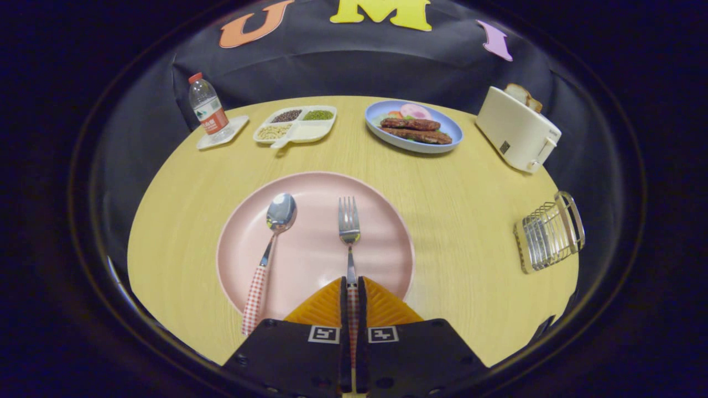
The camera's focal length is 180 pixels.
Query: Which is further off, the spot at pixel (319,152) or the fork at (349,232)?
Result: the spot at pixel (319,152)
Query: Which is further off, the spoon at (272,243) or the spot at pixel (365,194)?
Result: the spot at pixel (365,194)
Query: Which is further off, the spot at pixel (298,89) or the spot at pixel (456,287)?
Result: the spot at pixel (298,89)
Query: Which is further off, the pink plate at (381,232) or the spot at pixel (339,332)?
Result: the pink plate at (381,232)
Query: Which is further off, the spot at pixel (337,325) or the spot at pixel (462,194)?
Result: the spot at pixel (462,194)
Query: How far apart are the pink plate at (381,232) and the spot at pixel (298,89) in real space, point to point?
Result: 65.6 cm
Query: How much distance lies between the spoon at (272,243) and the fork at (349,232), point to point?
Result: 8.7 cm
